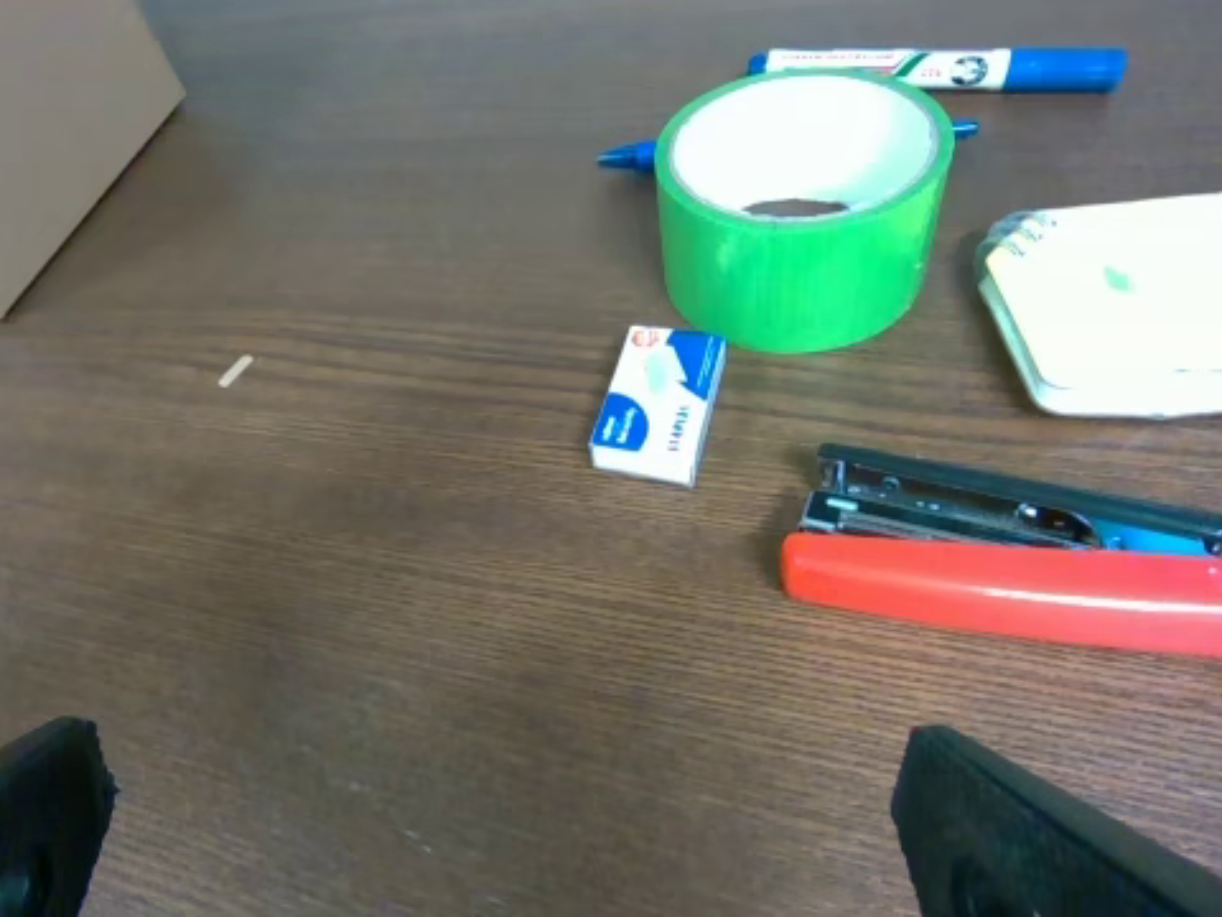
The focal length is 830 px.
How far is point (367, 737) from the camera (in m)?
0.223
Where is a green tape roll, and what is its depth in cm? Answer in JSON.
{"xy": [798, 284], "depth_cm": 25.2}
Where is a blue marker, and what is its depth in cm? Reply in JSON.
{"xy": [1001, 67], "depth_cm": 32.5}
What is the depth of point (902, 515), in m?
0.212
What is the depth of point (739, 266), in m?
0.255
